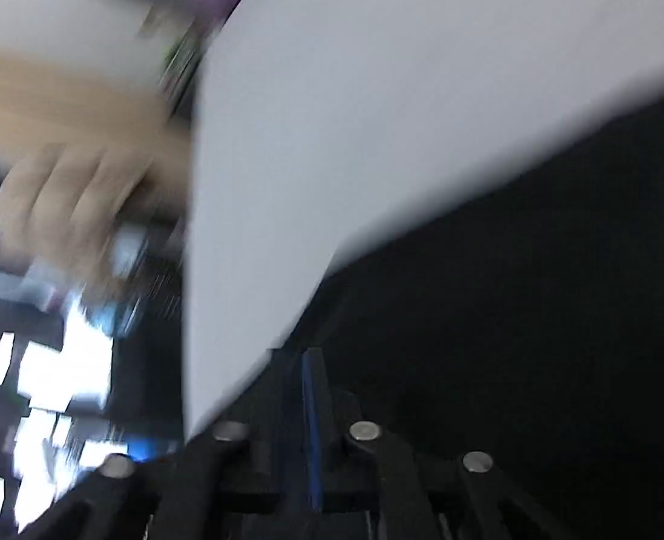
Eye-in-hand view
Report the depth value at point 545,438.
Roughly 10.3 centimeters.
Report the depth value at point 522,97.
Roughly 14.5 centimeters.
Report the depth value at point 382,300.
Roughly 17.5 centimeters.
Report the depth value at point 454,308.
Roughly 14.5 centimeters.
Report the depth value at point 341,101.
Roughly 27.3 centimeters.
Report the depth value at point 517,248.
Roughly 13.1 centimeters.
